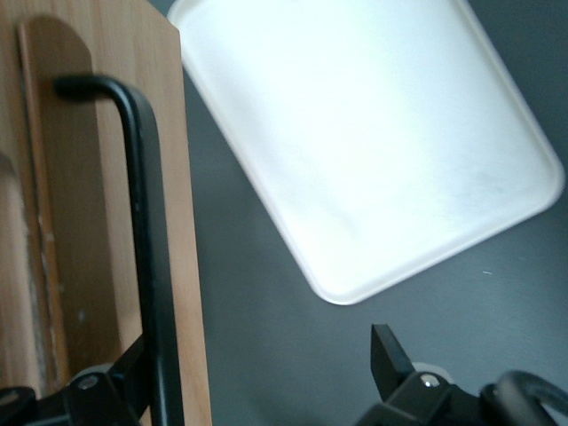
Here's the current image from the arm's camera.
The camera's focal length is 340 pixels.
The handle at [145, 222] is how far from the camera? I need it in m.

roughly 0.119 m

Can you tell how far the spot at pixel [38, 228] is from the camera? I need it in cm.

roughly 12.1 cm

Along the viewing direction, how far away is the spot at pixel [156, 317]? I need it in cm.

roughly 11.9 cm

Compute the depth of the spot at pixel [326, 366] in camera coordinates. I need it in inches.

roughly 16.0 in

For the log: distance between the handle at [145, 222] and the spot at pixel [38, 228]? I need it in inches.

roughly 1.5 in

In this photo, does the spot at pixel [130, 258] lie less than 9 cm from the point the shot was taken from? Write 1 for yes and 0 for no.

0

